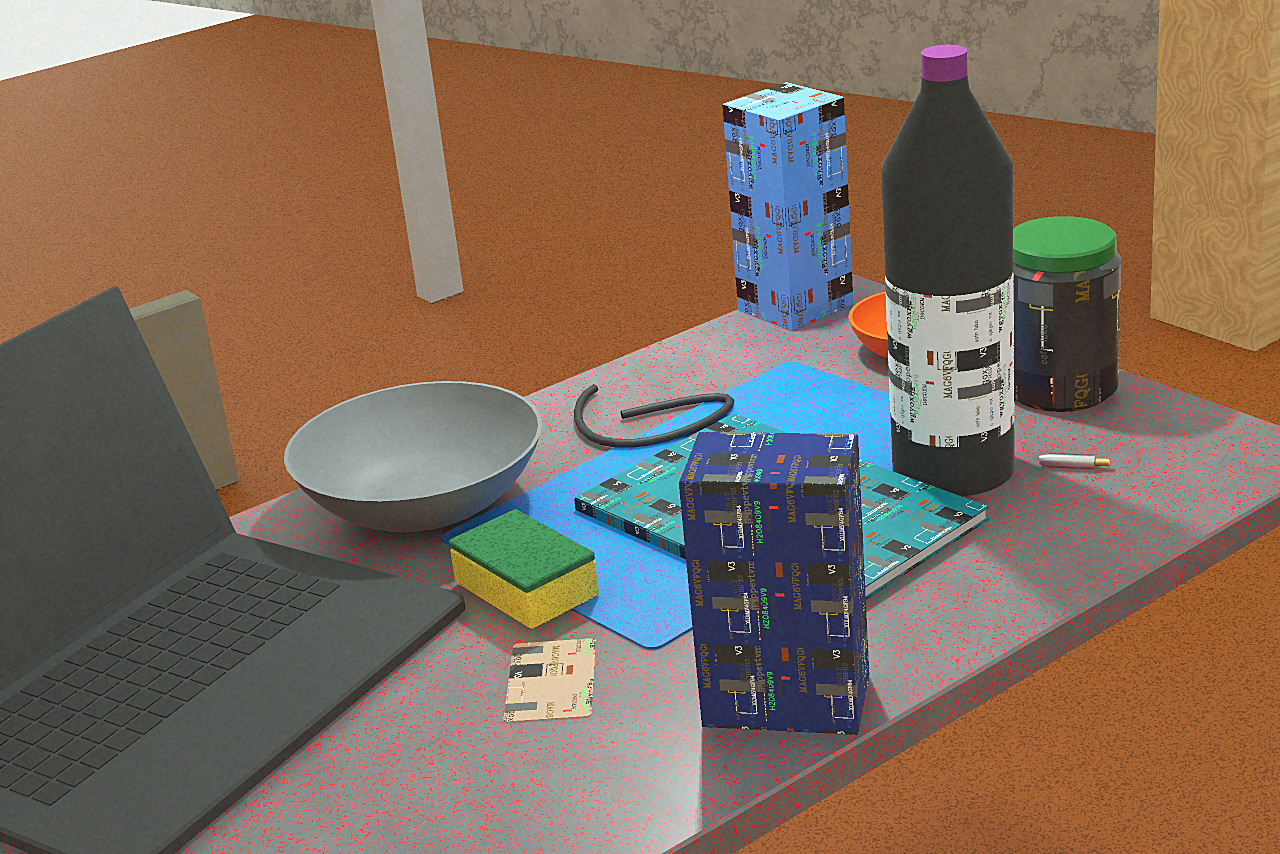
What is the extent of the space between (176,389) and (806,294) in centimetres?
164.5

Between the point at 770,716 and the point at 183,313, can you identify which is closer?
the point at 770,716

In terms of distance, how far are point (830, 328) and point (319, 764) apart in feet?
2.21

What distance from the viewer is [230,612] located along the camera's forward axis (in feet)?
4.24

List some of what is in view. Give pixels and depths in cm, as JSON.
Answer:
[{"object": "card", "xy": [550, 680], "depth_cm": 120.6}, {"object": "plug", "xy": [1072, 461], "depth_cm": 138.2}]

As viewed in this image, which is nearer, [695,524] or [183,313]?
[695,524]

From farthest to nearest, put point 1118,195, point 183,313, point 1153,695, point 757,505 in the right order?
1. point 1118,195
2. point 183,313
3. point 1153,695
4. point 757,505

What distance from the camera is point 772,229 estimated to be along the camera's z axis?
5.313 feet

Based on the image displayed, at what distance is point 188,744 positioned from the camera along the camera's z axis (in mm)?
1161

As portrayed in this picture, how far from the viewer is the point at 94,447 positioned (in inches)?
51.67

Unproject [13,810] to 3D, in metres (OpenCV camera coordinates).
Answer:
(-0.365, 0.223, 1.118)

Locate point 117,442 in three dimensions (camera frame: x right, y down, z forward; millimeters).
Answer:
(-361, 11, 1327)

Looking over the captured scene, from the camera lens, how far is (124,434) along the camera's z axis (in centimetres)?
133.3

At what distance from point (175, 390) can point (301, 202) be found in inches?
55.92

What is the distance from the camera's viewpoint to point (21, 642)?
124.9cm

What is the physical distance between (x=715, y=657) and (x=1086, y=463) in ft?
1.29

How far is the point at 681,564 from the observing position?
131.5 cm

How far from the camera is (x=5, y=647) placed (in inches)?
48.80
